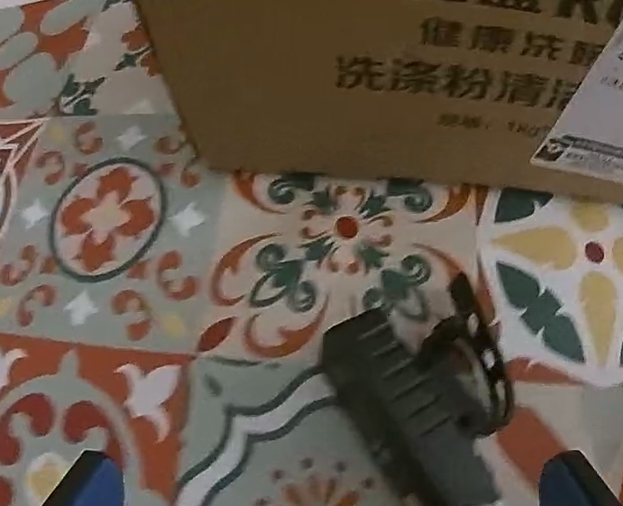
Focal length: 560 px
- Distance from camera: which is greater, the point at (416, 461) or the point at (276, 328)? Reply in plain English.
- My answer is the point at (276, 328).
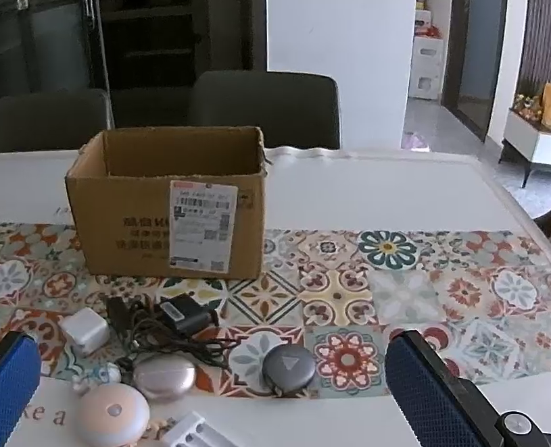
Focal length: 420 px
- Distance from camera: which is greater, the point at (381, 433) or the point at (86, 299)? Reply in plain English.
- My answer is the point at (86, 299).
